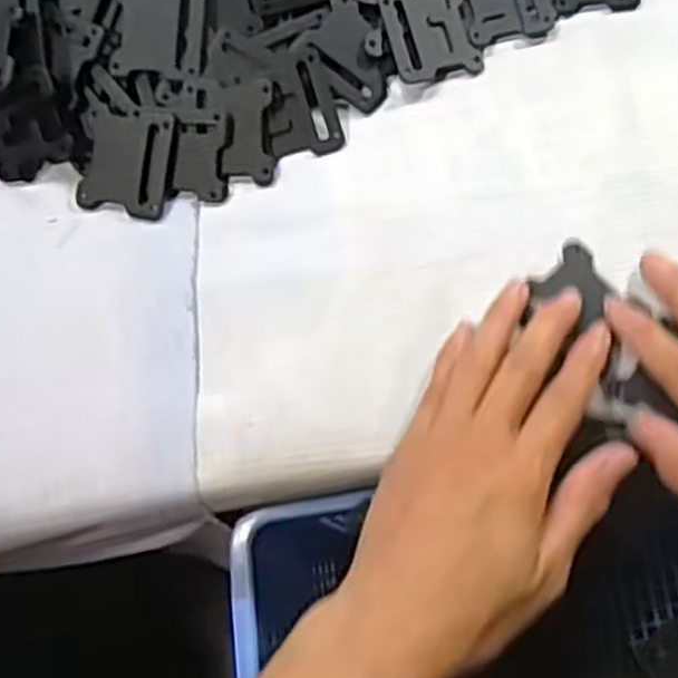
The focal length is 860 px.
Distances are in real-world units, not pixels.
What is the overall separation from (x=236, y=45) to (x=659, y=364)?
0.25m

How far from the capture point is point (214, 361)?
15.70 inches

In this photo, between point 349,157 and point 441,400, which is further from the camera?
point 349,157

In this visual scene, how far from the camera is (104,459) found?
39.9 cm

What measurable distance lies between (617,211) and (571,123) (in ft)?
0.17

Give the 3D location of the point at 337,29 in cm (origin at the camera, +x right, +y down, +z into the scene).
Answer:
(-0.2, -15.3, 41.6)

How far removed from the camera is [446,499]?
12.72 inches

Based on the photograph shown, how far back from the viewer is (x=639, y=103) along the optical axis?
393mm

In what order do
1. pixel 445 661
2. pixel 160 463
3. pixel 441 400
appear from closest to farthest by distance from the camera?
pixel 445 661 → pixel 441 400 → pixel 160 463

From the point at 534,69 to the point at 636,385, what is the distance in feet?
0.54

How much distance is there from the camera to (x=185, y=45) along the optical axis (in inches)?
16.54

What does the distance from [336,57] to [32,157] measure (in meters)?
0.15

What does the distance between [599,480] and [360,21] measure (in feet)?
0.81

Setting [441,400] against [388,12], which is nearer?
[441,400]

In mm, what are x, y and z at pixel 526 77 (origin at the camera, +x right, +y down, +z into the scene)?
(92, -129, 407)

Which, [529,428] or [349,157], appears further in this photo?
[349,157]

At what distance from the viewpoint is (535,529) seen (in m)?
0.32

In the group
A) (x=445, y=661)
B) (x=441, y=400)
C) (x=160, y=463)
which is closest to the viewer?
(x=445, y=661)

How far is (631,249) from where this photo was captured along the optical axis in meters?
0.37

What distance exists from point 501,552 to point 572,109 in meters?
0.21

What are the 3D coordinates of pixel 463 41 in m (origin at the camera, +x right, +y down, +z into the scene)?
(0.061, -0.149, 0.414)

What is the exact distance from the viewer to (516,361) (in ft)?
1.15

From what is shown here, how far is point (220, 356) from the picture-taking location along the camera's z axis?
0.40m
